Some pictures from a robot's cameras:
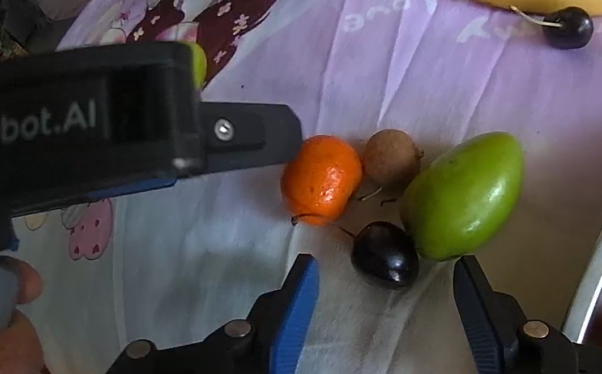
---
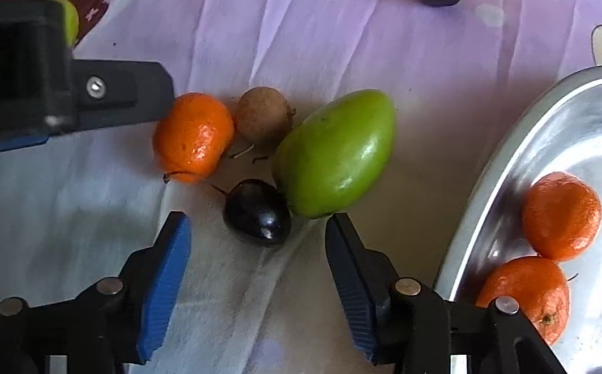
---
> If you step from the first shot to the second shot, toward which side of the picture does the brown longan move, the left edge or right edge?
left edge
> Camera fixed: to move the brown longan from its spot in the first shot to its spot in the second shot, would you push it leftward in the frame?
yes
